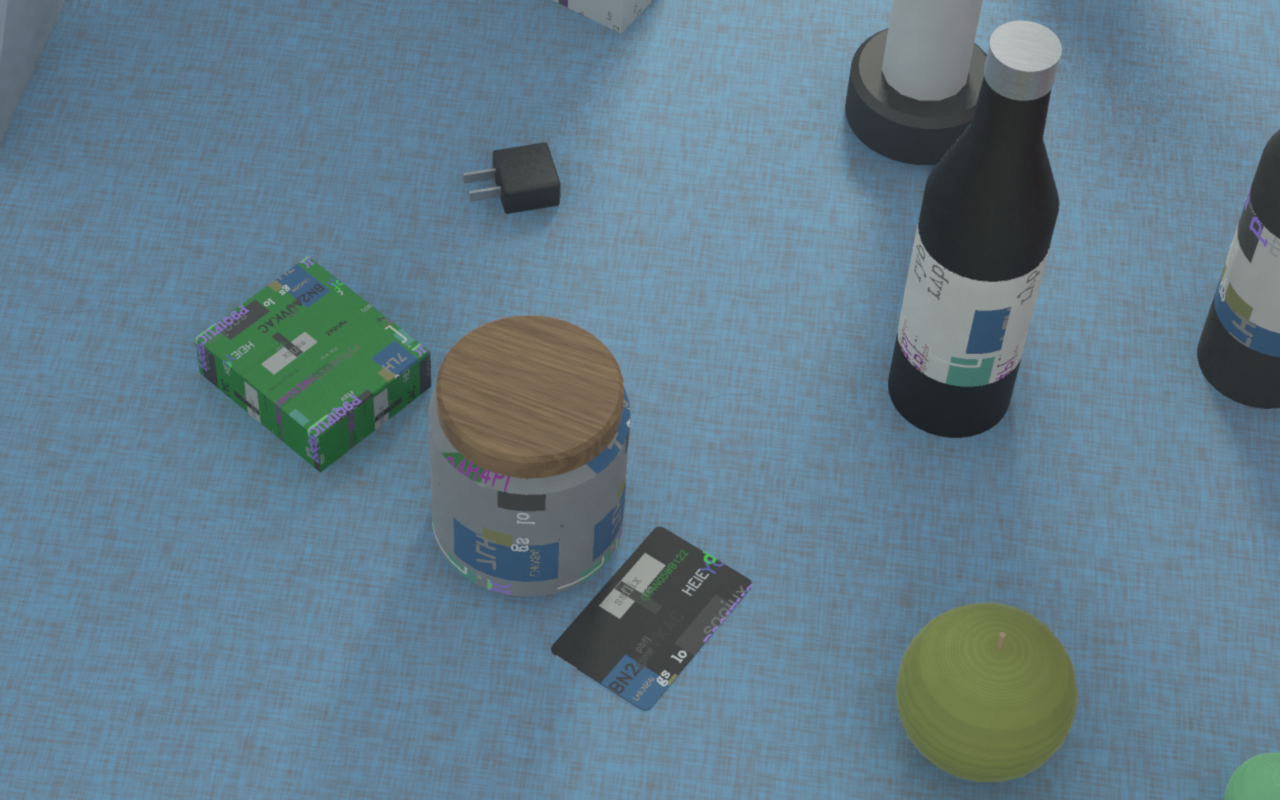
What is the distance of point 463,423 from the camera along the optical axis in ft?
3.65

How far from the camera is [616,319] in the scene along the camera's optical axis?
4.220ft

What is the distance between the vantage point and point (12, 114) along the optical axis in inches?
53.10

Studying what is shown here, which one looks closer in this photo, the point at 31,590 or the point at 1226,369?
the point at 31,590

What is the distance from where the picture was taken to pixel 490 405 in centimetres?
111.8

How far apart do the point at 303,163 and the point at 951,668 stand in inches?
17.97

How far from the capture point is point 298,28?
140.1 centimetres

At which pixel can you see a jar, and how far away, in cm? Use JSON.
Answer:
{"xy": [528, 455], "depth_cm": 110.3}

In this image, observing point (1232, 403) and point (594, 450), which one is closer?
point (594, 450)

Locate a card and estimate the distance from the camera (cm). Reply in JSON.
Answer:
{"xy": [651, 618], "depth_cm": 117.8}

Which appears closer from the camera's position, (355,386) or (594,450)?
(594,450)

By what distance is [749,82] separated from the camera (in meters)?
1.39

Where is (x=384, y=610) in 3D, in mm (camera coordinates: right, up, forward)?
(-115, -95, 1176)

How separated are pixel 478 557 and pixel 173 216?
27.6 centimetres

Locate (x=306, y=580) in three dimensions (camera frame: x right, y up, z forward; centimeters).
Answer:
(-15.1, -8.2, 118.4)

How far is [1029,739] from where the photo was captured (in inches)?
42.90

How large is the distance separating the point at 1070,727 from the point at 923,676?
7.1cm

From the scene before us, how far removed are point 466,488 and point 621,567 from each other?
10.3cm

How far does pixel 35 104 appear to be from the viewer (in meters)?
1.36
